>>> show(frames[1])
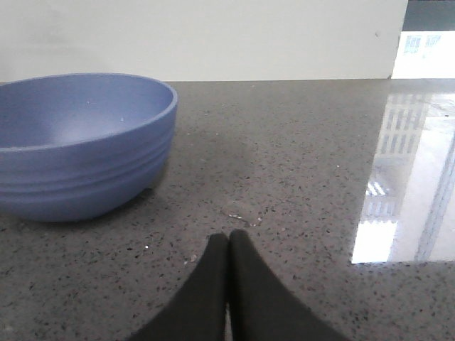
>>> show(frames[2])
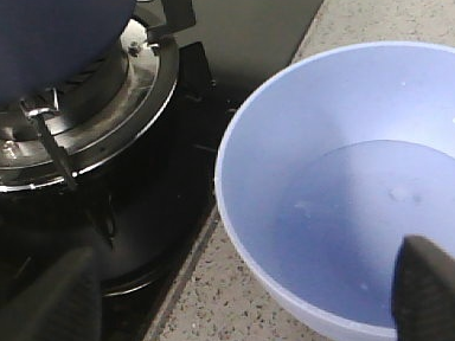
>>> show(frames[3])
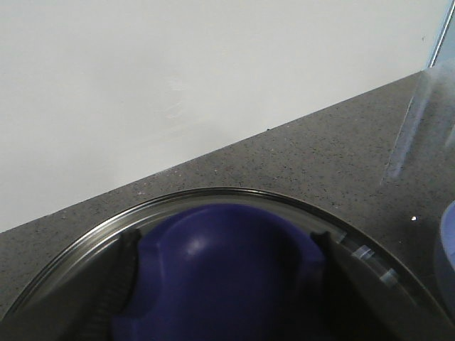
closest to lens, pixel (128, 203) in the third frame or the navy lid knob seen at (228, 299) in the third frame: the navy lid knob seen at (228, 299) in the third frame
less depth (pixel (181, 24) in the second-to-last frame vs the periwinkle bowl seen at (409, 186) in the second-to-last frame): the periwinkle bowl seen at (409, 186) in the second-to-last frame
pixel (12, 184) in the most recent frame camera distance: 33cm
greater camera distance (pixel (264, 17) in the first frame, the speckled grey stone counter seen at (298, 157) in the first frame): pixel (264, 17) in the first frame
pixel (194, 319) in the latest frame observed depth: 10cm
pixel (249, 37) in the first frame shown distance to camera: 53cm
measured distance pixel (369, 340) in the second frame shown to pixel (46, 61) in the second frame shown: 20cm
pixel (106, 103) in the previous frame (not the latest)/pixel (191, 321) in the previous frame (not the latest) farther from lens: pixel (106, 103) in the previous frame (not the latest)
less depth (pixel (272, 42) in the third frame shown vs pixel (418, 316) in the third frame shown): pixel (418, 316) in the third frame shown
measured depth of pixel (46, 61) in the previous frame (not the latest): 29cm
